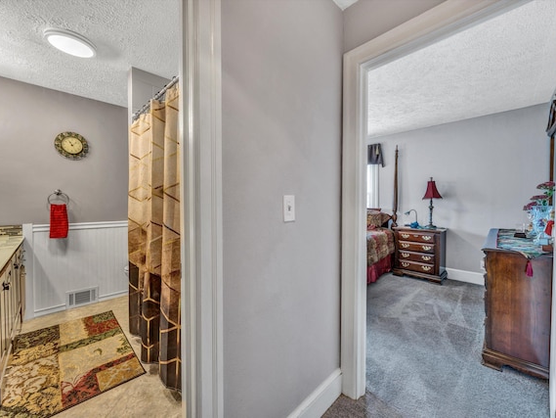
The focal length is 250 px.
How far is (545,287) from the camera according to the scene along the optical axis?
5.51 feet

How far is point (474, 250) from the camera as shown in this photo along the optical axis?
3.73m

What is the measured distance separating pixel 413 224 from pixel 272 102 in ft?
12.2

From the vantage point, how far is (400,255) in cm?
397

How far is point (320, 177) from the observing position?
1408mm

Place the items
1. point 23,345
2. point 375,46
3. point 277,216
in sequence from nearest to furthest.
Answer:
point 277,216
point 375,46
point 23,345

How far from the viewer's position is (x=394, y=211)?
4.50 metres

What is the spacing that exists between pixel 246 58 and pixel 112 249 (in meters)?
2.90

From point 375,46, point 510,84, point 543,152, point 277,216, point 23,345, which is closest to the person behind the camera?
point 277,216

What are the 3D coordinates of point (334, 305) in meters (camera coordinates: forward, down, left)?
(1.54, 0.59, -0.34)

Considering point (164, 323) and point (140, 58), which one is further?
point (140, 58)

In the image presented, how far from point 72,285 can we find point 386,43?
357cm

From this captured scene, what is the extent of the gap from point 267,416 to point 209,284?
0.74m

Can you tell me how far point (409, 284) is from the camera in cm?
360

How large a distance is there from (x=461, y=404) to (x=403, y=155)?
370 cm

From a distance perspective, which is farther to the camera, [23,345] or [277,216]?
[23,345]

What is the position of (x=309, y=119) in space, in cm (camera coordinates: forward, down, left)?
(133, -47, -16)

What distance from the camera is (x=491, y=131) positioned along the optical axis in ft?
11.7

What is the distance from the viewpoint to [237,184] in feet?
3.26

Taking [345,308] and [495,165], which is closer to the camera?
[345,308]

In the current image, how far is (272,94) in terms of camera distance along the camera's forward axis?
3.71ft

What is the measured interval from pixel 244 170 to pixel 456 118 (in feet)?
13.2

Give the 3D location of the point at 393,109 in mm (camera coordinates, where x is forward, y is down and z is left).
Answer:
(3325, -1305, -1497)
